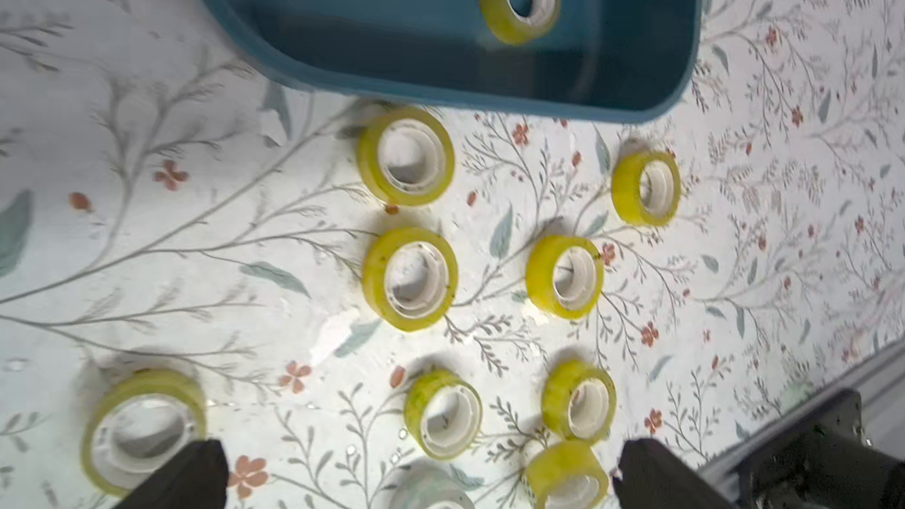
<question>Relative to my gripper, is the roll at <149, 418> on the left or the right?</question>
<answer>left</answer>
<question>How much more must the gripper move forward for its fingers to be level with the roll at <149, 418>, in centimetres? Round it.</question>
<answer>7 centimetres</answer>
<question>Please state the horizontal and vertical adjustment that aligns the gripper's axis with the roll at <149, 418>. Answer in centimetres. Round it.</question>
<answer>left: 12 centimetres, down: 7 centimetres</answer>
